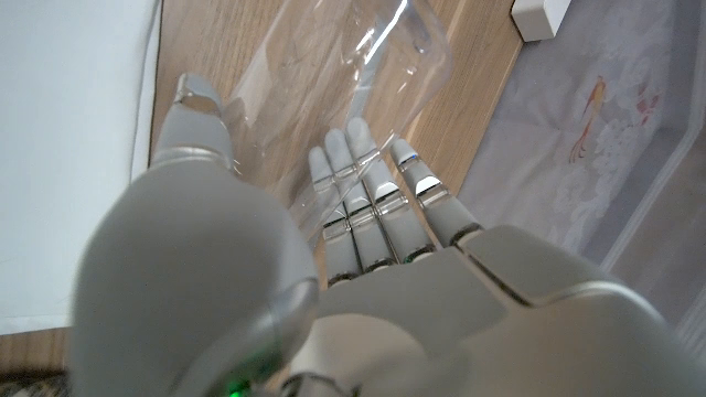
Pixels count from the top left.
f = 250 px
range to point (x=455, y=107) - 14.7 in
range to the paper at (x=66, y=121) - 6.3 in
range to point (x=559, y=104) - 14.2 in
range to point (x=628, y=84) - 12.2 in
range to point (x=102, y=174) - 6.9 in
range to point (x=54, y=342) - 7.7 in
